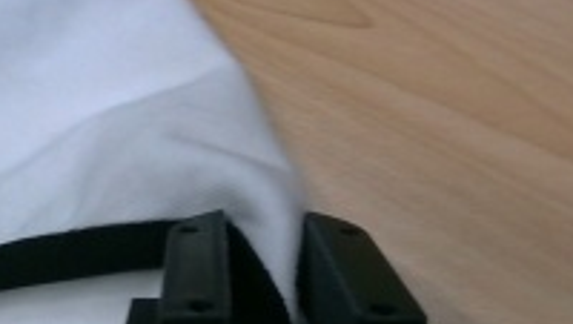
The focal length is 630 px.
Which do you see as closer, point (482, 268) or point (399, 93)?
point (482, 268)

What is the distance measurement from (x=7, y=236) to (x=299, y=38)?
84 millimetres

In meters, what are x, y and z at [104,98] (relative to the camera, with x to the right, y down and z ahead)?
(-0.038, -0.013, 0.129)

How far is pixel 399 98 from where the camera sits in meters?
0.14

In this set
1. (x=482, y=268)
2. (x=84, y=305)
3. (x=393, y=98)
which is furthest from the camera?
(x=393, y=98)

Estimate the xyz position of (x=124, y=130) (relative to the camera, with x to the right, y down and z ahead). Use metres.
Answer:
(-0.031, -0.006, 0.118)

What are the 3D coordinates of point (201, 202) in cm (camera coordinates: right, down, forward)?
(-1.4, 0.7, 10.4)

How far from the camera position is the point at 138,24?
0.14 metres

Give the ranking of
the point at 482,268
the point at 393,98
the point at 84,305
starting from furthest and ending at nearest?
the point at 393,98 > the point at 482,268 > the point at 84,305

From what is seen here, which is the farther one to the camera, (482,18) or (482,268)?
(482,18)

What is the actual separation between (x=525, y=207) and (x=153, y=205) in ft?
0.23

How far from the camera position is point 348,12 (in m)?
0.16

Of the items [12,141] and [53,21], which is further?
[53,21]

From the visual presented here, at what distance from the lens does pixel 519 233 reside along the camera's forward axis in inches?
4.80

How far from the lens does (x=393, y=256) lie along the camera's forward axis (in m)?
0.12

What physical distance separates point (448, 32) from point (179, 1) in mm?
64

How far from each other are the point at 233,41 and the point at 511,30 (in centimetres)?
6.4

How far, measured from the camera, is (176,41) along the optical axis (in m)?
0.14

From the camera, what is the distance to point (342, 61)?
0.15 metres

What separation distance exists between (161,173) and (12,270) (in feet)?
0.10

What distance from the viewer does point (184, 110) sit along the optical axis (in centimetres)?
12.2

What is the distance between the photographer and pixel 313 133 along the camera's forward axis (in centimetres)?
13.7

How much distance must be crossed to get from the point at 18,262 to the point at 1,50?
0.240ft
